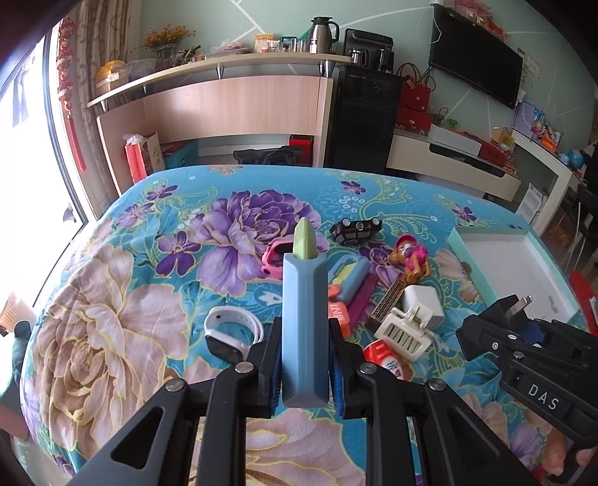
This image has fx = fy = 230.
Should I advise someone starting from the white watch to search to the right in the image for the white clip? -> yes
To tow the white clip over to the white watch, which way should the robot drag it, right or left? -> left
